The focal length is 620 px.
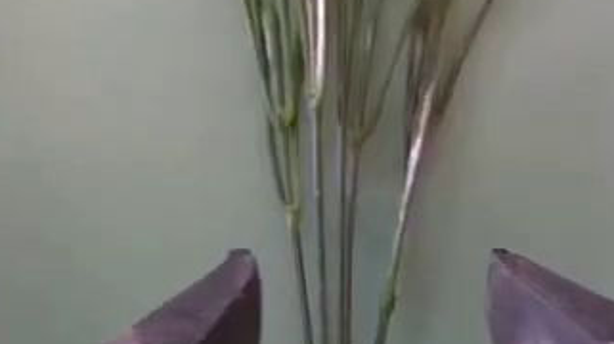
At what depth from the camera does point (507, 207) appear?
14.6 centimetres

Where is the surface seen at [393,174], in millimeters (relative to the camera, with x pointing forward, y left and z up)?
(150, -21, -1)

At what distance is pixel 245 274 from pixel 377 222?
0.06 metres

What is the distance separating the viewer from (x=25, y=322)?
15.6 cm

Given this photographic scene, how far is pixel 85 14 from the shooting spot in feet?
0.53

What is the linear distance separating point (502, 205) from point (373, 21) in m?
0.05

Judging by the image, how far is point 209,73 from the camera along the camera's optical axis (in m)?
0.15

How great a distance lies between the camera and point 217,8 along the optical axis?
0.15m

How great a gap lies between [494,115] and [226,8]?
7.0 centimetres

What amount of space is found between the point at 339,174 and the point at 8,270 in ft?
0.29

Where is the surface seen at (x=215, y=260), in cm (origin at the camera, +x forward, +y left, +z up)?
(15.4, 2.3, -2.2)

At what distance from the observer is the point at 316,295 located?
15.1 centimetres

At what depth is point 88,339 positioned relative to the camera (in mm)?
155

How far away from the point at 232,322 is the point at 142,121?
0.09m

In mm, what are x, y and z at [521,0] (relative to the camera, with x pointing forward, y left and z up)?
(148, -52, 41)

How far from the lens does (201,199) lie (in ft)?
0.51

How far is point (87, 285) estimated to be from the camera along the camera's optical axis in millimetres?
156

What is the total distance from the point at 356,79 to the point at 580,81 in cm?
5.3
